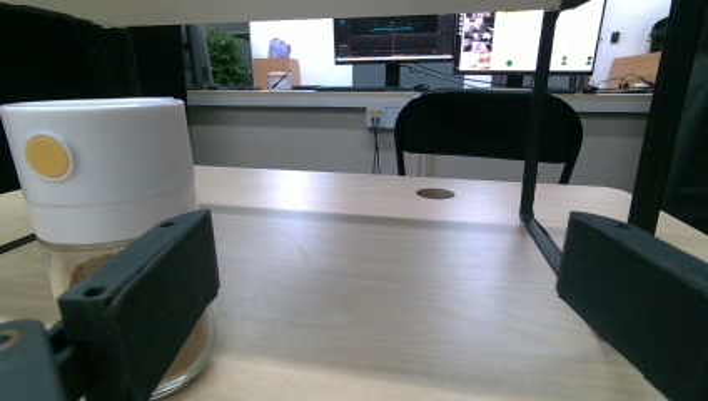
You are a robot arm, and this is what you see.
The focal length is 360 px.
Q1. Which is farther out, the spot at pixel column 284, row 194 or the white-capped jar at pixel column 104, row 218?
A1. spot at pixel column 284, row 194

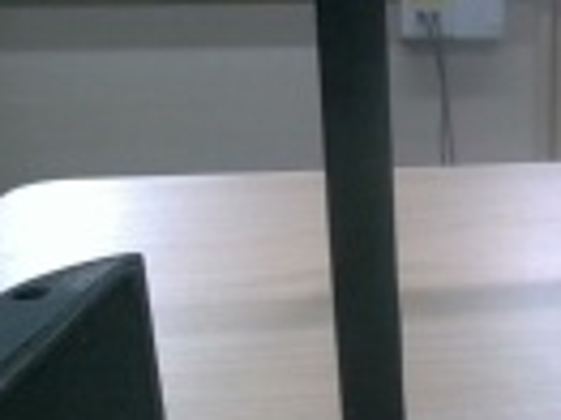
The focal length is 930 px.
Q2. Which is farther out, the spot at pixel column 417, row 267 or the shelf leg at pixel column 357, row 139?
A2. spot at pixel column 417, row 267

